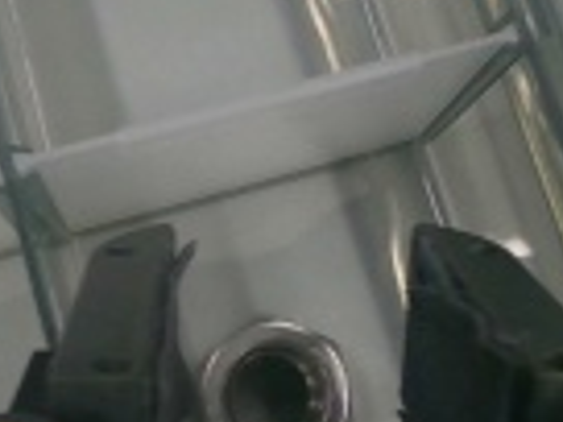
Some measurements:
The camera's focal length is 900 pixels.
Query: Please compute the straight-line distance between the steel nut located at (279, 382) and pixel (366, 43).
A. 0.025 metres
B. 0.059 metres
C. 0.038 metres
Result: B
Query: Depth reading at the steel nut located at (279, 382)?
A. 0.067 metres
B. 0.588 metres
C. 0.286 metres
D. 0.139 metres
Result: D
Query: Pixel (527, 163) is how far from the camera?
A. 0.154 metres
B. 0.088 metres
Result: A
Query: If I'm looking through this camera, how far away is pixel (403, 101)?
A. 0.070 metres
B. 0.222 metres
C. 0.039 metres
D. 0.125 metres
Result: D
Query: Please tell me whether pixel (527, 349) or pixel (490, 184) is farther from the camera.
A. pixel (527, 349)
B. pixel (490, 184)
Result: B
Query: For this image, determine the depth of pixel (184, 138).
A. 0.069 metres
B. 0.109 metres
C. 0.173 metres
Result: B
